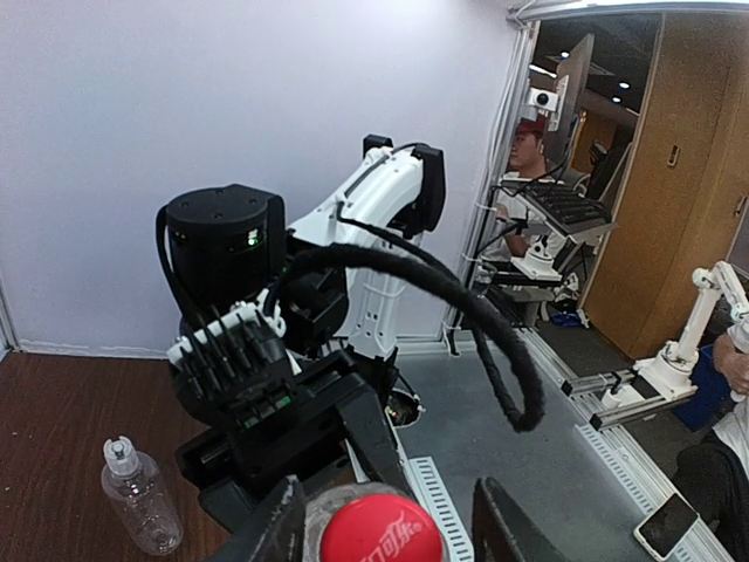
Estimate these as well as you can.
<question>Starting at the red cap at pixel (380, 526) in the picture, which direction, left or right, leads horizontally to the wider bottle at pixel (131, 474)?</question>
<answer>Left.</answer>
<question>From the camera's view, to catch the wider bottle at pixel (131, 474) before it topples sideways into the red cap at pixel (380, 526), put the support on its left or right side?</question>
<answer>Right.</answer>
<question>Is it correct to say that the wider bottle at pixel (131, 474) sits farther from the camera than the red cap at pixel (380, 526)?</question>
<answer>Yes.</answer>
